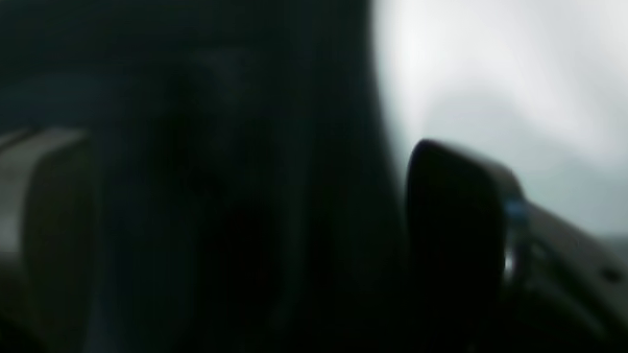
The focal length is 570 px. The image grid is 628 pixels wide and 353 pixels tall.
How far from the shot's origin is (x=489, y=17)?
15.7 centimetres

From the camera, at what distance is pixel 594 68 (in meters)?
0.15

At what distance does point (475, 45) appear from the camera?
0.16 metres

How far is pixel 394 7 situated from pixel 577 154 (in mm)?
60

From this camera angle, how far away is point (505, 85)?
6.14 inches

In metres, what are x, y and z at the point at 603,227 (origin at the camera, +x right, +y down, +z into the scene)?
(0.071, 0.013, 0.150)

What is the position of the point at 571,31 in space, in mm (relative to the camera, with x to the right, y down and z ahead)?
(62, -34, 151)

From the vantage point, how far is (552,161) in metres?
0.15

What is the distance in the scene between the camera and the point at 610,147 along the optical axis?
15.0 centimetres

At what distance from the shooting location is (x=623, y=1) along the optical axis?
0.15 meters

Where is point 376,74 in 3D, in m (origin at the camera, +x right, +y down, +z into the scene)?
(0.015, -0.025, 0.148)

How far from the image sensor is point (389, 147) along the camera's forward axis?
5.53 inches

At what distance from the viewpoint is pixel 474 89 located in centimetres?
15.9
